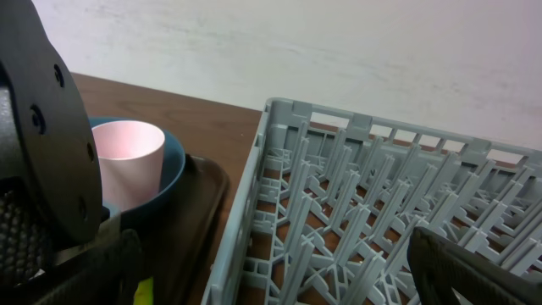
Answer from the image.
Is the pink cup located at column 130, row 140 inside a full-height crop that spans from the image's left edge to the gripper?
Yes.
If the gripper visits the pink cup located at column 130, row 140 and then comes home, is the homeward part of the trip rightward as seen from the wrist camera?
Yes.
